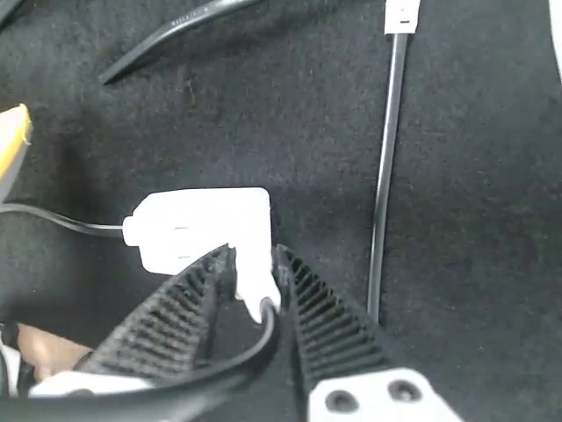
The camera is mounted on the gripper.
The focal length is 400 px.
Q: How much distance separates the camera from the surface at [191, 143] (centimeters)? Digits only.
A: 15.1
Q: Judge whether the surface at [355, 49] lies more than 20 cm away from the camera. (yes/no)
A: no
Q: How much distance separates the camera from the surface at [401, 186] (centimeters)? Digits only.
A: 14.6
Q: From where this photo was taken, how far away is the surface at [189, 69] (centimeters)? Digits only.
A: 14.2
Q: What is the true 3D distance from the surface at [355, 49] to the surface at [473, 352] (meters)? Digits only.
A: 0.127
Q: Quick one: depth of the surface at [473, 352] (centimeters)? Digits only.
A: 16.2
